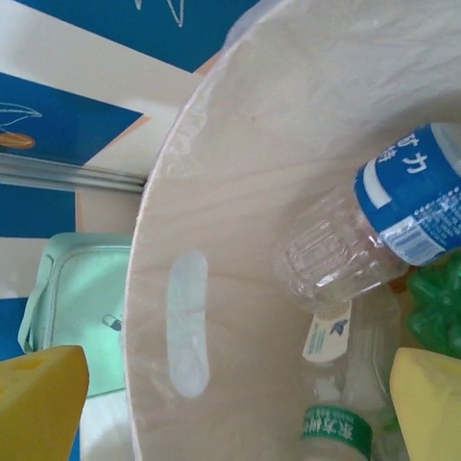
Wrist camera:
For alignment with the blue-labelled bottle at column 409, row 197, the direction of travel is right.
The z-distance from the camera to the green bottle at column 457, row 307 is 19.9 centimeters.
The forward distance from the fingertips along the tool axis to the bin at column 218, row 192 is 13.8 centimeters.
The bin at column 218, row 192 lies to the gripper's left.
The green bottle at column 457, row 307 is positioned to the gripper's right.
